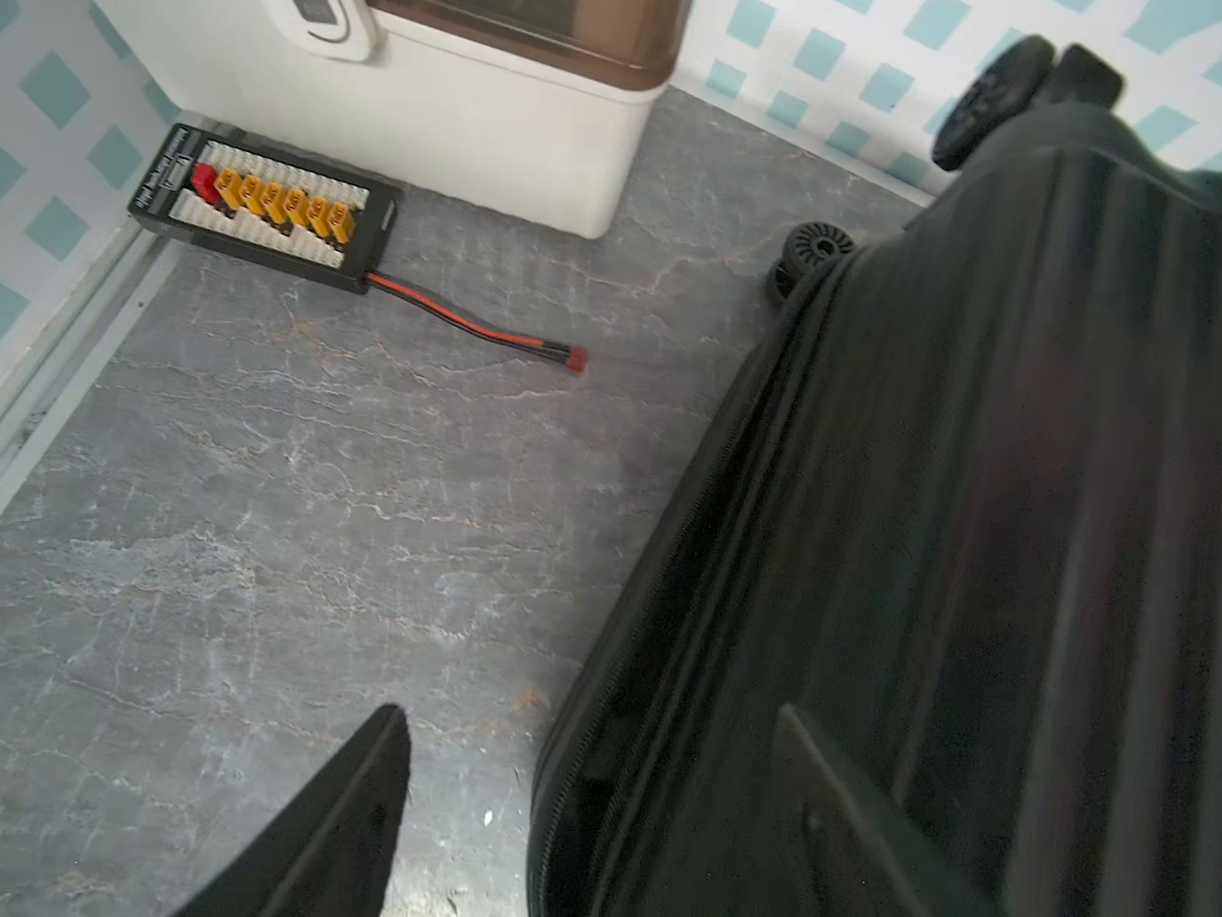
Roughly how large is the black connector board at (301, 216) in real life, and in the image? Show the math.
True span ≈ 15.3 cm
Opposite edges: (148, 170), (385, 241)
Apparent span = √((385 - 148)² + (241 - 170)²) = 247 px
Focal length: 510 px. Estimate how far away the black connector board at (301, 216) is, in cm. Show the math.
Depth = focal length × true span / apparent span = 510 × 15.3 / 247 = 31.6 cm
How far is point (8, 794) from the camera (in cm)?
24.6
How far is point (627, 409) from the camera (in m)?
0.345
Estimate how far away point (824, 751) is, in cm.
7.8
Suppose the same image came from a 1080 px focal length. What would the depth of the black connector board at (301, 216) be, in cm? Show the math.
Depth = focal length × true span / apparent span = 1080 × 15.3 / 247 = 66.9 cm
